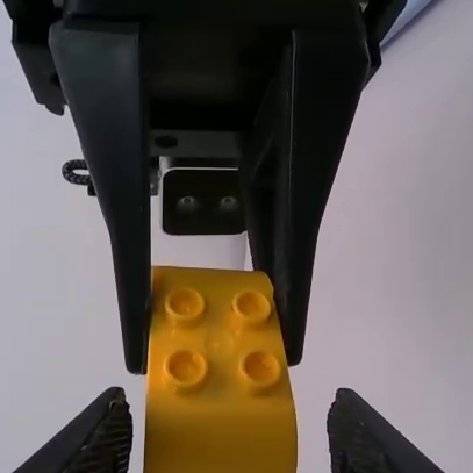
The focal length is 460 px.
The straight-line distance between the gripper tips and the yellow block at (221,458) is 9 millimeters.
